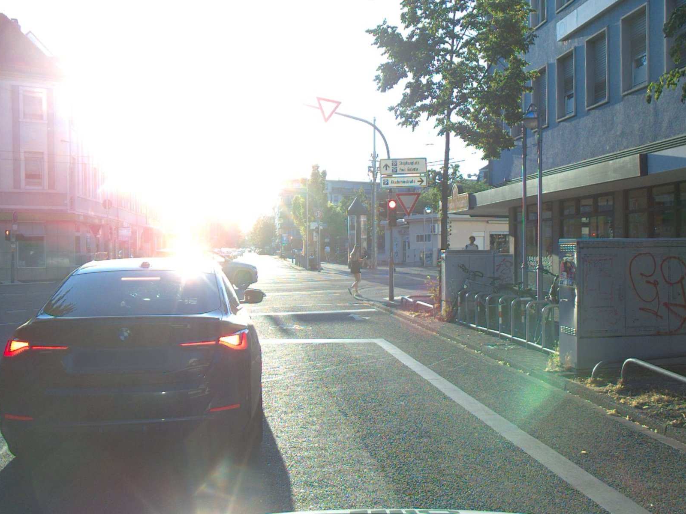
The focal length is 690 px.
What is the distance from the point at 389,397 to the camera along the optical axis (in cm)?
746

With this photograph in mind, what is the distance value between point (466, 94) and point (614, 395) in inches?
396

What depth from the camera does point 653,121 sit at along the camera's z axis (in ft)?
50.6

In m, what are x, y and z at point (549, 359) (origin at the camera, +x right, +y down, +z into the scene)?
(2.85, 1.34, 9.43)

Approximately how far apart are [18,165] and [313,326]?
31414mm

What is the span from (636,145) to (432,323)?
6524mm

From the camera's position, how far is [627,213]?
16609 mm

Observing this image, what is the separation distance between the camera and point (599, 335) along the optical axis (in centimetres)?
875

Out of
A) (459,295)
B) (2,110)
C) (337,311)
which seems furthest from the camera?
(2,110)

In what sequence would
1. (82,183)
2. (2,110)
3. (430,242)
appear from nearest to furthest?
(2,110)
(82,183)
(430,242)

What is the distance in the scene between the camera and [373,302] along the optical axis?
21647 millimetres

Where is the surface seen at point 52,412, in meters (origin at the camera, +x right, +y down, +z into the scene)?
(-1.81, 0.93, 4.41)

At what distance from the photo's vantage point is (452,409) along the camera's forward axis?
22.4ft

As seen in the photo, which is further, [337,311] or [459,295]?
[337,311]

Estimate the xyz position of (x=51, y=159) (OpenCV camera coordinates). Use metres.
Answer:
(-16.87, -5.40, 40.75)

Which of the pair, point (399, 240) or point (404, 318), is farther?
point (399, 240)

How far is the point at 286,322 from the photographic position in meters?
15.7

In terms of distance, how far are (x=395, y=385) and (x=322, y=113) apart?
1466 centimetres

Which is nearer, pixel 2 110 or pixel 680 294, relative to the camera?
pixel 680 294

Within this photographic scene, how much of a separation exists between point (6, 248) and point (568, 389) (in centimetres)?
3824

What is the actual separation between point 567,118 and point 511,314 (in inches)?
358

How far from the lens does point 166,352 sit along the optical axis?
4738 mm

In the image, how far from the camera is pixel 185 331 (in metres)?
4.61
